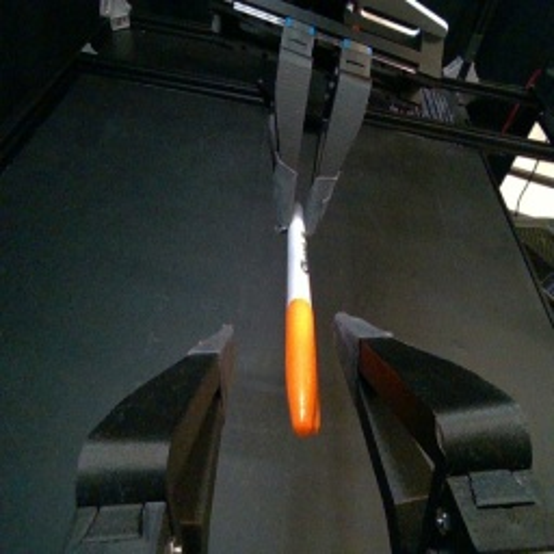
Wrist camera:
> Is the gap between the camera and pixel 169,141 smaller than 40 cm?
No.
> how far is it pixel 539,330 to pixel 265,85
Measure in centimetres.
49.1 cm.
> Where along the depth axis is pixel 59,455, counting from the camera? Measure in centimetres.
28.0 cm.
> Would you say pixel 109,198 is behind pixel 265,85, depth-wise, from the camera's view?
No.
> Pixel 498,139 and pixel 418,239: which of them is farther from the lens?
Pixel 498,139.
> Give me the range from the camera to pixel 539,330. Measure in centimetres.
41.7 cm.
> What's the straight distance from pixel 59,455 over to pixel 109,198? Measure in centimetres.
24.7 cm.
